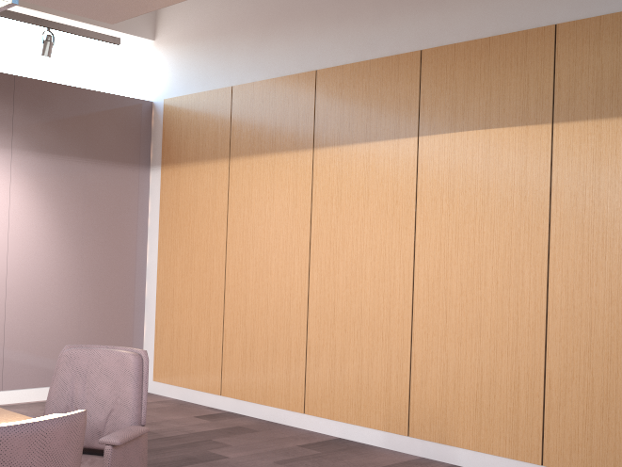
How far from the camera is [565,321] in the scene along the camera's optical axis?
5465 millimetres

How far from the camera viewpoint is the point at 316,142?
707 cm

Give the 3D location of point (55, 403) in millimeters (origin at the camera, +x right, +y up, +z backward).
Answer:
(-1243, -828, -4004)

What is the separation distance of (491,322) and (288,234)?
212cm

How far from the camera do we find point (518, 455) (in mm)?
5639

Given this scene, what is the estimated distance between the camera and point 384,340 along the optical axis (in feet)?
21.2

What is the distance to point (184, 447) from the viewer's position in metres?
6.13

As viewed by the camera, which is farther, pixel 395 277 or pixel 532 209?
pixel 395 277

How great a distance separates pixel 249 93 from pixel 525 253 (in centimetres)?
317

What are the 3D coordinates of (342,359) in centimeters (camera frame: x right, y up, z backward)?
(25, -102, -676)

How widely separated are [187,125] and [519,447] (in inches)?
178

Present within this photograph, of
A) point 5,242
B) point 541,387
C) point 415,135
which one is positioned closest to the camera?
point 541,387

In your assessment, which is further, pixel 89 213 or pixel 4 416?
pixel 89 213

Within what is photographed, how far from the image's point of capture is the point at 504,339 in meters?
5.75

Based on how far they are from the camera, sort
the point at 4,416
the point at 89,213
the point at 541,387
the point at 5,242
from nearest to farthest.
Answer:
the point at 4,416 → the point at 541,387 → the point at 5,242 → the point at 89,213

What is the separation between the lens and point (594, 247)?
5357 mm

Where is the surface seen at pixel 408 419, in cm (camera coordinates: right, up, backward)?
(73, -140, -628)

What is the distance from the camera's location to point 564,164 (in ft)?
18.1

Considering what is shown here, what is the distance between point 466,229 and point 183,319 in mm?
3355

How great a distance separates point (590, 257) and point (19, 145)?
512cm

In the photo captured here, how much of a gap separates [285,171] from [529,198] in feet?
7.75

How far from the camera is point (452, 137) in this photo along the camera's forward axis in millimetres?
6138

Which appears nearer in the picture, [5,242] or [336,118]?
[336,118]
